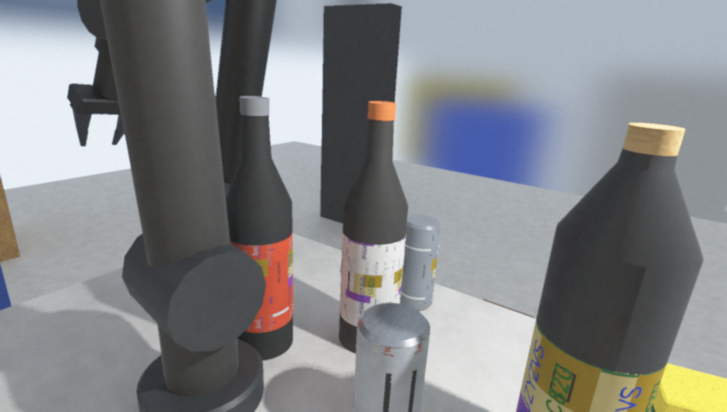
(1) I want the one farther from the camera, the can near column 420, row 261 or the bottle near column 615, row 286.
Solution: The can
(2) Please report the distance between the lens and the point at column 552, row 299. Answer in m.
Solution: About 0.296 m
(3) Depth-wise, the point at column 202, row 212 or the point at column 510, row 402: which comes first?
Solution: The point at column 202, row 212
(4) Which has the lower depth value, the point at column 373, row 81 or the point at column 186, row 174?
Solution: The point at column 186, row 174
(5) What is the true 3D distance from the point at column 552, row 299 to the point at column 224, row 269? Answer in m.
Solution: About 0.261 m
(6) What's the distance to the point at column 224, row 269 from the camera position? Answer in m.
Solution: About 0.348 m
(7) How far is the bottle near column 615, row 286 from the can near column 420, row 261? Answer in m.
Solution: About 0.329 m
